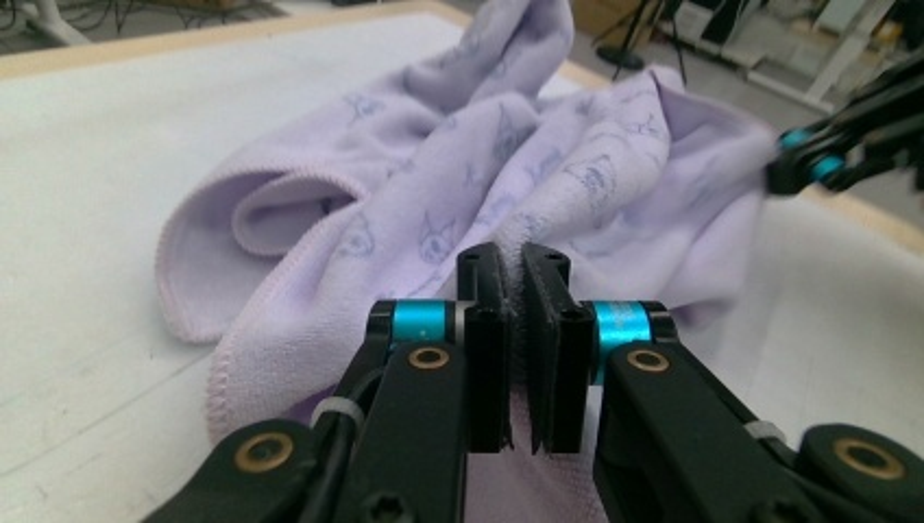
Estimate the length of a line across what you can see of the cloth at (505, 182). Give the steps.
Actual span ≈ 28.5 cm
Endpoints: (158, 268), (754, 121)
Apparent span = √((754 − 158)² + (268 − 121)²) = 614 px
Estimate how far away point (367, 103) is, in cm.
24.5
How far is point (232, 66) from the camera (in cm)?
33.1
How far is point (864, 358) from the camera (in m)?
0.25
